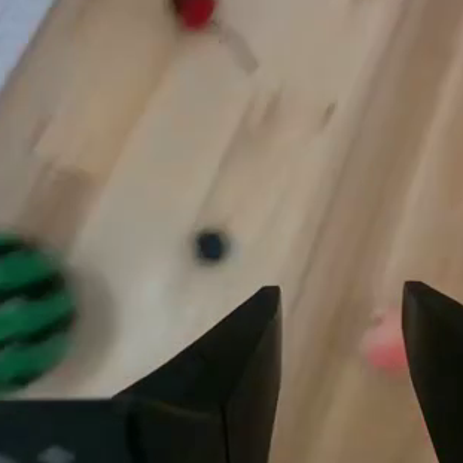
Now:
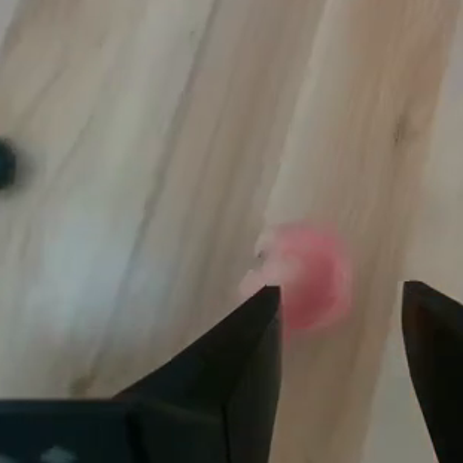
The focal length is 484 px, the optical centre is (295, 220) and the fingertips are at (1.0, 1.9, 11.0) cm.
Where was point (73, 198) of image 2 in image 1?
[257, 272]
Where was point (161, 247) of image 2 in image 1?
[309, 310]
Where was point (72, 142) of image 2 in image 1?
[258, 234]
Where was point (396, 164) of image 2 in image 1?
out of view
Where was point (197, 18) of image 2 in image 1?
[338, 158]
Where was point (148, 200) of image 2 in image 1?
[301, 273]
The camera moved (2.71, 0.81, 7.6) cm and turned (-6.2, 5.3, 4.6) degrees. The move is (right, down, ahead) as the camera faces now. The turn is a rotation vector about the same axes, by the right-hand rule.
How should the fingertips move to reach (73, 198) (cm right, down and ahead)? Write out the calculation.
In image 1: (257, 272)
Lens distortion: small
Without the rotation = (257, 272) rotated by (6.2, -5.3, -4.6) degrees = (214, 224)
Disparity in x = 214 - 73 = 141 px
Pixels from centre = 214 - 295 = -81 px
Depth = (focal length * move right - pixels from centre * move ahead) / disparity = (484 * 2.71 - (-81) * 7.6) / 141 = (1311.64 - (-615.6)) / 141 = 1927.24 / 141 = 13.7 cm
Right of the camera = (x - centre x) * depth / focal length = (73 - 295) * 13.7 / 484 = -6.3 cm
Down from the camera = (y - centre y) * depth / focal length = (198 - 220) * 13.7 / 484 = -0.6 cm
From the fingertips = (right, down, depth) - fingertips = (-6.3, -0.6, 13.7) - (1.0, 1.9, 11.0) = (-7.3, -2.5, 2.7) cm
Would the fingertips close on that exact spot? no
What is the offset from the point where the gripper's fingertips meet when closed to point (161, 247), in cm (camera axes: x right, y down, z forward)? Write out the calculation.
In image 1: (309, 310)
Lens distortion: small
Without the rotation = (309, 310) rotated by (6.2, -5.3, -4.6) degrees = (269, 257)
Disparity in x = 269 - 161 = 108 px
Pixels from centre = 269 - 295 = -26 px
Depth = (focal length * move right - pixels from centre * move ahead) / disparity = (484 * 2.71 - (-26) * 7.6) / 108 = (1311.64 - (-197.6)) / 108 = 1509.24 / 108 = 14.0 cm
Right of the camera = (x - centre x) * depth / focal length = (161 - 295) * 14.0 / 484 = -3.9 cm
Down from the camera = (y - centre y) * depth / focal length = (247 - 220) * 14.0 / 484 = 0.8 cm
From the fingertips = (right, down, depth) - fingertips = (-3.9, 0.8, 14.0) - (1.0, 1.9, 11.0) = (-4.9, -1.1, 3.0) cm
Would the fingertips close on that exact spot? no
